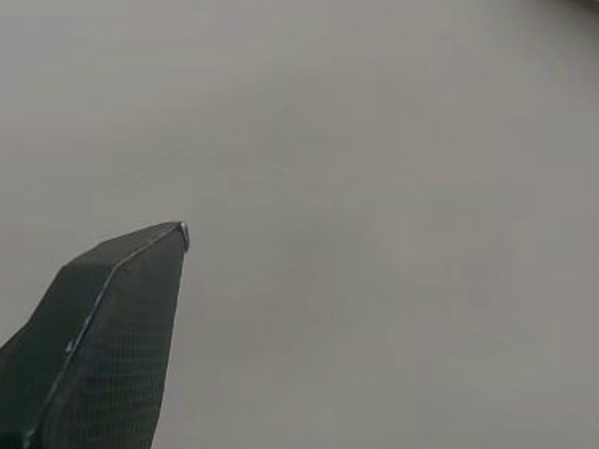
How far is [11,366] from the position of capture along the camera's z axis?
6.2cm

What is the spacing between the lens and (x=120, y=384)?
72mm

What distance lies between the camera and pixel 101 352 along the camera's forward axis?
0.068 m

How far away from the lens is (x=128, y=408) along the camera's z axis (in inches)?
2.93

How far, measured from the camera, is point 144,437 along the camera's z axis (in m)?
0.081

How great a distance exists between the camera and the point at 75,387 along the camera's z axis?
6.2 centimetres
